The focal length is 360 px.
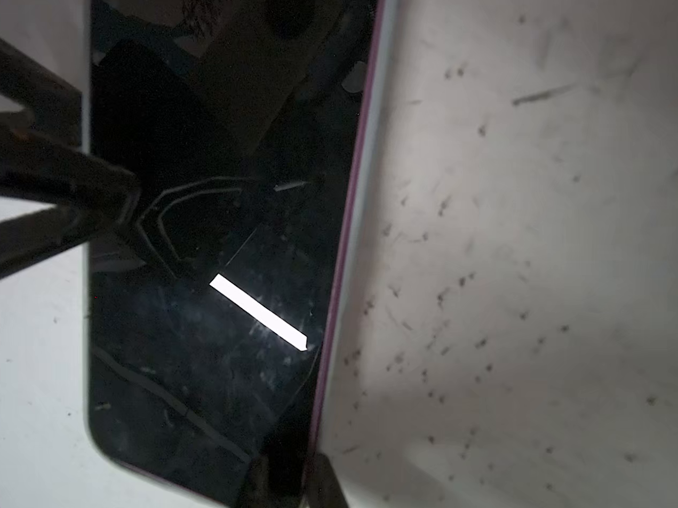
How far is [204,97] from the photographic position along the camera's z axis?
0.270ft

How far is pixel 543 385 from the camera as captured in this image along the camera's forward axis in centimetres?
9.3

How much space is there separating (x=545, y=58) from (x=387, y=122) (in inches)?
1.30

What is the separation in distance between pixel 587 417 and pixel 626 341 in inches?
0.76

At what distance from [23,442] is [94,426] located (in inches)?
1.96

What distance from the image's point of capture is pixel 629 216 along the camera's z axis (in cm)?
8.5

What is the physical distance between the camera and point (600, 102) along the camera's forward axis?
0.083 metres

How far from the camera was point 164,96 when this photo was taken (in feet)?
0.272

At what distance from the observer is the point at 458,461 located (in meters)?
0.099

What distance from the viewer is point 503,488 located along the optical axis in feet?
0.325

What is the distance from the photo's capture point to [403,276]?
0.093 metres

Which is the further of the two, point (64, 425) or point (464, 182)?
point (64, 425)

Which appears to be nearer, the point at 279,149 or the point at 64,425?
the point at 279,149

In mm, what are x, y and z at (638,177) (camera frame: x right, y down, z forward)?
(61, -15, 84)

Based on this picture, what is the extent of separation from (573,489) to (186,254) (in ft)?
0.369

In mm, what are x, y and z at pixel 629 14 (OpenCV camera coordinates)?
(55, -43, 80)

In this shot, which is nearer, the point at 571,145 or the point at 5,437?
the point at 571,145

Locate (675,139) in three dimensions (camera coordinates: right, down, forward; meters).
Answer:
(0.066, -0.021, 0.082)

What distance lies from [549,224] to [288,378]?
0.069m

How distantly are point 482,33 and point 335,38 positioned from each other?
0.102 ft

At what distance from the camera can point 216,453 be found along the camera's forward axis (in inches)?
3.79
